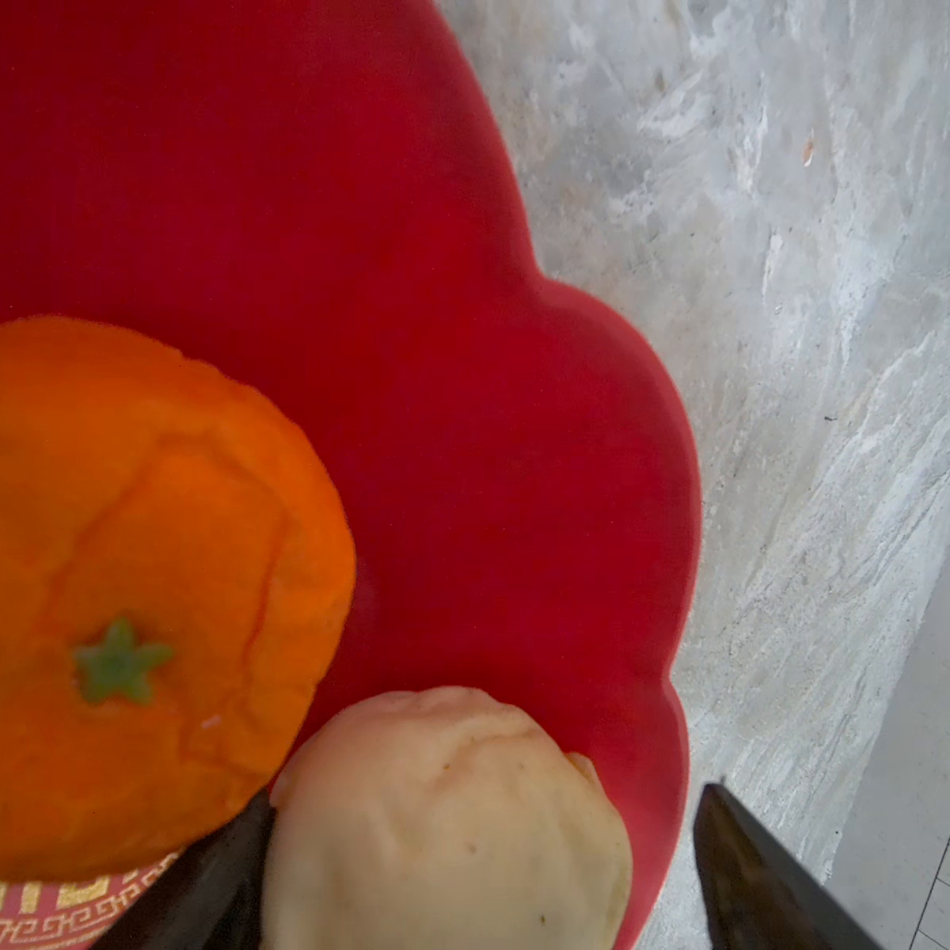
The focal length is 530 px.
For the fingertips, which is closer: the red plate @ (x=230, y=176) or the orange? Format: JSON
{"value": "orange"}
